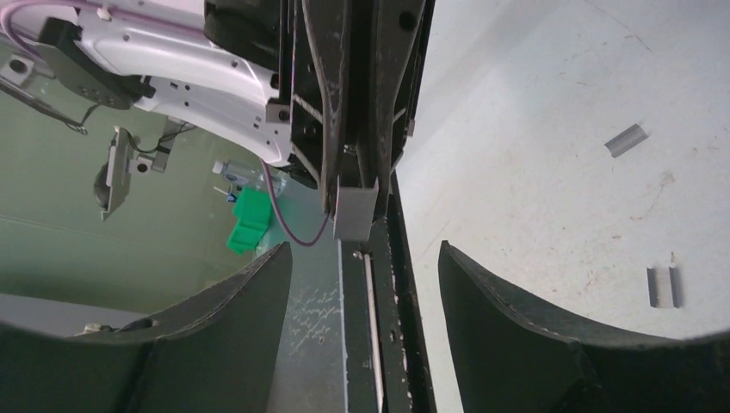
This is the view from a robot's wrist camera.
Operator: what is distance between the surface at (157, 194) and the surface at (137, 267)
Answer in cm.
Robot: 42 centimetres.
Operator: Does the surface at (157, 194) appear deeper in the image than the surface at (688, 323)? Reply YES or NO.
Robot: YES.
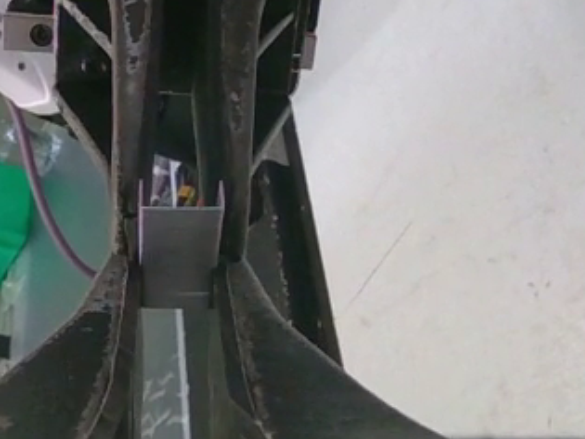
Operator: what is distance between the surface at (13, 294) and the surface at (377, 291)
Answer in cm.
Robot: 67 centimetres.
Operator: Does the surface at (377, 291) appear deeper in the image than the surface at (71, 209)? Reply YES or NO.
Robot: NO.
